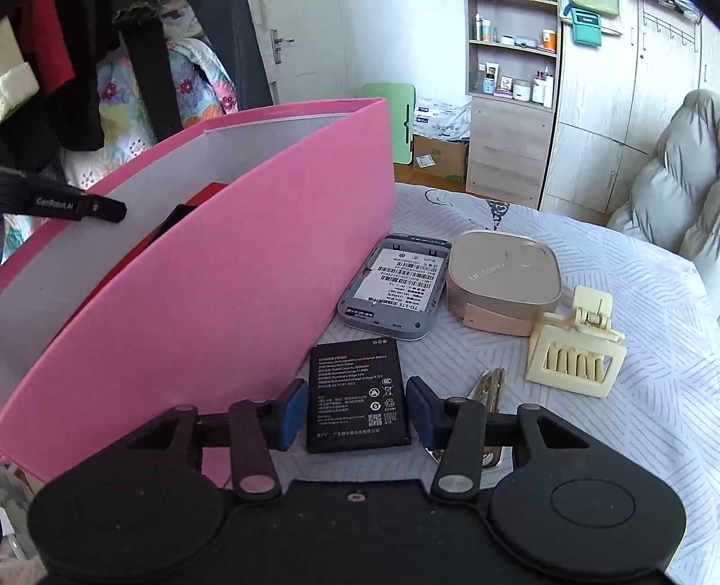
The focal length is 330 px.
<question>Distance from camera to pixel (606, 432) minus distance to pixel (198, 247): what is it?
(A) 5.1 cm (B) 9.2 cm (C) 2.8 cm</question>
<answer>(C) 2.8 cm</answer>
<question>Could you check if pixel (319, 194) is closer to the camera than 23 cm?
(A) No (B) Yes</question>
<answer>(B) Yes</answer>
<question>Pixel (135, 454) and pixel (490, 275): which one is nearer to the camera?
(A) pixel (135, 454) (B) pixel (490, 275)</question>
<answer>(A) pixel (135, 454)</answer>
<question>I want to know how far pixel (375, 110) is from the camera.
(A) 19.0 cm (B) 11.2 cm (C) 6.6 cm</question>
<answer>(A) 19.0 cm</answer>
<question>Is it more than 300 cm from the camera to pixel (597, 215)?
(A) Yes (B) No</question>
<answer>(B) No</answer>
